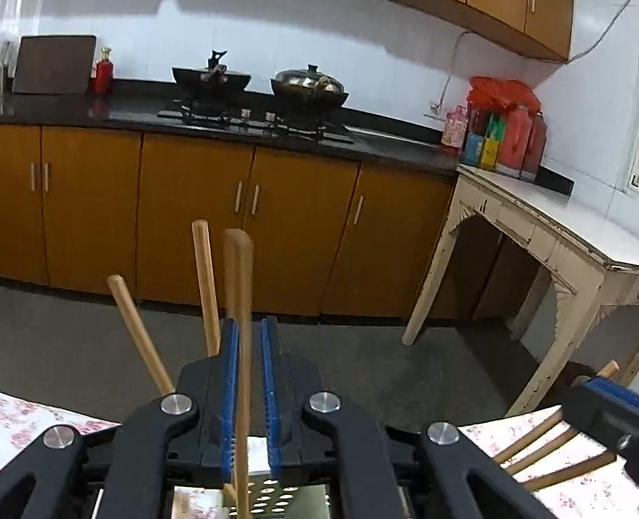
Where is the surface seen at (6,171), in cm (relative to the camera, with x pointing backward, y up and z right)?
(-101.8, 31.2, -112.8)

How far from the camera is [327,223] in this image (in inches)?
56.30

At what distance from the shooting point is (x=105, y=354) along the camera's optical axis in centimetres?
116.2

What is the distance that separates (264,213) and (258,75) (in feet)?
2.45

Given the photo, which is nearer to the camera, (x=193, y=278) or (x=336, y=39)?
(x=193, y=278)

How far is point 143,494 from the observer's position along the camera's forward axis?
0.05 m

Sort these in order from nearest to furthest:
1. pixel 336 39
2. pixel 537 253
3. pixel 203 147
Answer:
pixel 537 253
pixel 203 147
pixel 336 39

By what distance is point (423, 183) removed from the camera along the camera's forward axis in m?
1.44

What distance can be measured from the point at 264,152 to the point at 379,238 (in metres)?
0.57

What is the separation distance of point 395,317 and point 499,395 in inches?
24.98

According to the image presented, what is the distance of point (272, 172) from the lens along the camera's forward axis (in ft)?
4.21

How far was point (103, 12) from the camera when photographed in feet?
4.22

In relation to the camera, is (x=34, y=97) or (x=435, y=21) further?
(x=435, y=21)

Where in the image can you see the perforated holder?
[283, 511]

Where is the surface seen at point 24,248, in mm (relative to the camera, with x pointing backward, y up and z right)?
(-1182, 25, -1157)

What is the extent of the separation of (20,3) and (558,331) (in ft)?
8.34

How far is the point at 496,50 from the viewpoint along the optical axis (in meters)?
1.81

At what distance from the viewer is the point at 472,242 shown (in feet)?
5.39
